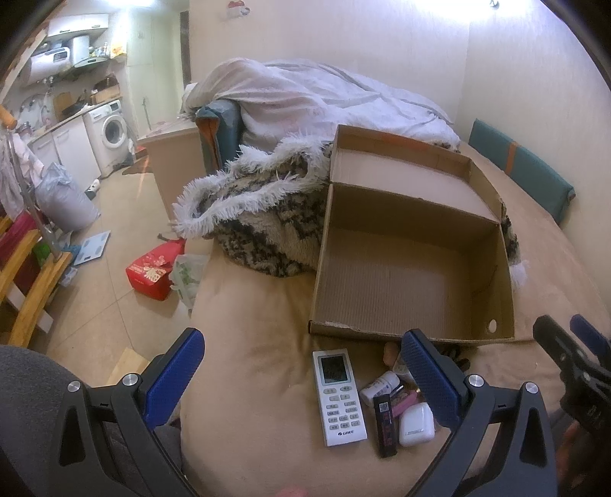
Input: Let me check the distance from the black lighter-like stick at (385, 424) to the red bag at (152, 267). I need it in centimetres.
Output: roughly 97.3 cm
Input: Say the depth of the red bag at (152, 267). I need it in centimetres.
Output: It's 83.9 cm away.
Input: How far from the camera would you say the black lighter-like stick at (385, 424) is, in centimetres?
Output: Maybe 20.4 cm.
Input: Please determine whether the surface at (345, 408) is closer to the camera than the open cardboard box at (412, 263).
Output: Yes.
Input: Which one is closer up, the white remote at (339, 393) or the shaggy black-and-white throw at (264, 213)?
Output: the white remote
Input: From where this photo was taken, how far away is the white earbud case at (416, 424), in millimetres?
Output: That's 194 mm.
